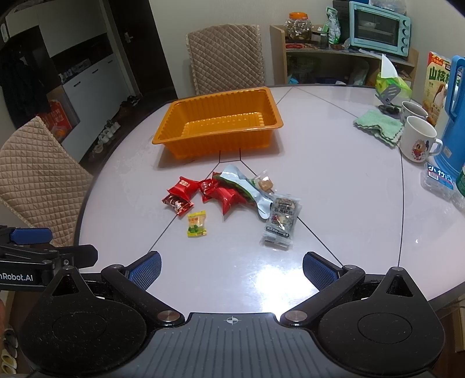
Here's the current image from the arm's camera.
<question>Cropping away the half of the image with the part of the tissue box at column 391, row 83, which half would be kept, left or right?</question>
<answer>left</answer>
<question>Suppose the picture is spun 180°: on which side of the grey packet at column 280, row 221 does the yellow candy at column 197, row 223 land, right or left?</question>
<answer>right</answer>
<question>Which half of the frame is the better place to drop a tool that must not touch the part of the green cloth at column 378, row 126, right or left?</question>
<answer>left</answer>
